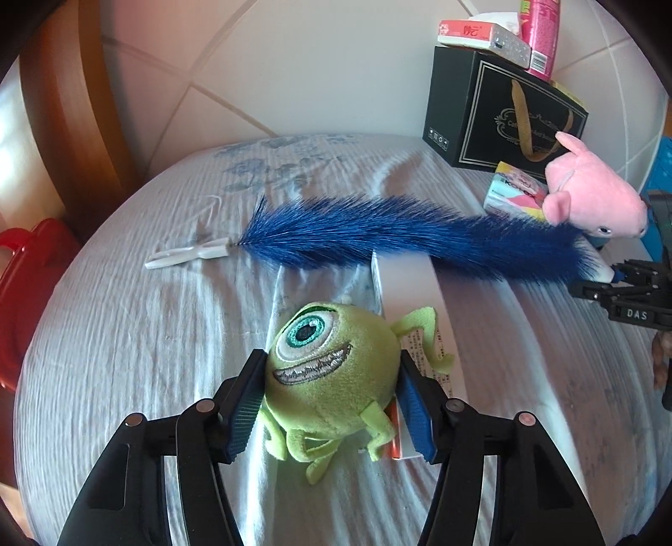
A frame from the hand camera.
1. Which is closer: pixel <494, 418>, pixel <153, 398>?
Pixel <494, 418>.
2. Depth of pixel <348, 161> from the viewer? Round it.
31 cm.
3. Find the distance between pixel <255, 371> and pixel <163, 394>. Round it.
9 cm.
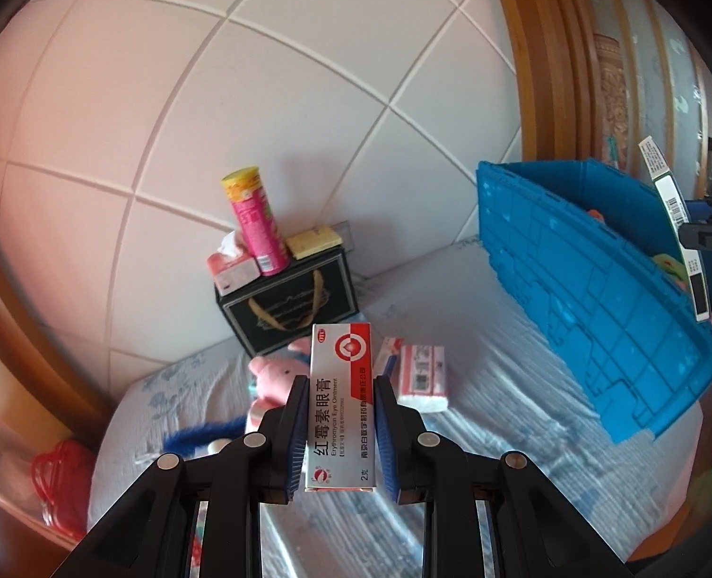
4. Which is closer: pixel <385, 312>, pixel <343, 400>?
Pixel <343, 400>.
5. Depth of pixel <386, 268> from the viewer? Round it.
82 cm.
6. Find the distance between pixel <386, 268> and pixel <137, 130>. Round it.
72 cm.
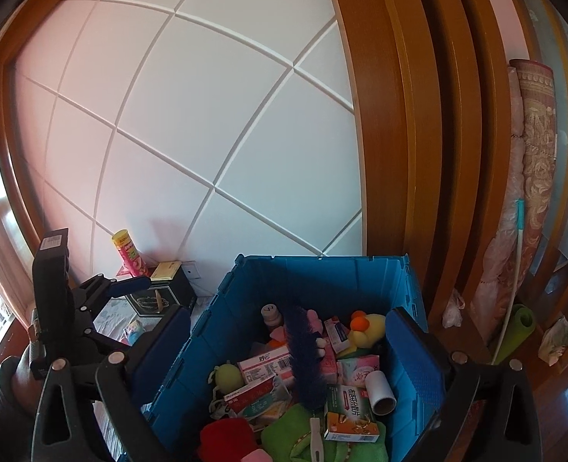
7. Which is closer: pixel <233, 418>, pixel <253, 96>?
Pixel <233, 418>.
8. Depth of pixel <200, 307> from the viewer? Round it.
87 cm.
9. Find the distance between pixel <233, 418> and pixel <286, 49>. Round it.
82 cm.
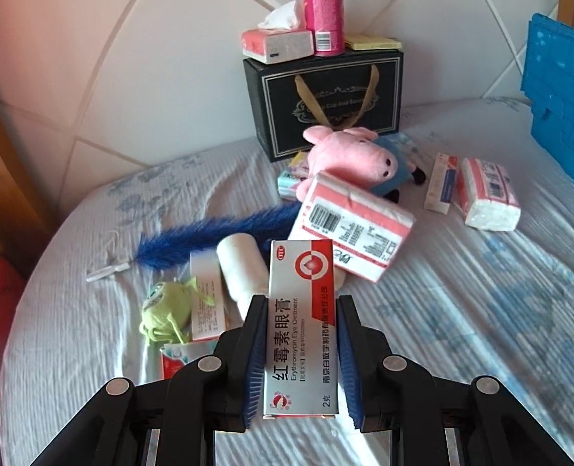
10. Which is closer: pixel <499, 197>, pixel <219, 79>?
Pixel <499, 197>.
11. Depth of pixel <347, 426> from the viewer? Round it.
26 cm.
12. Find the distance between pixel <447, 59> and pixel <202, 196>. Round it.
67 cm.
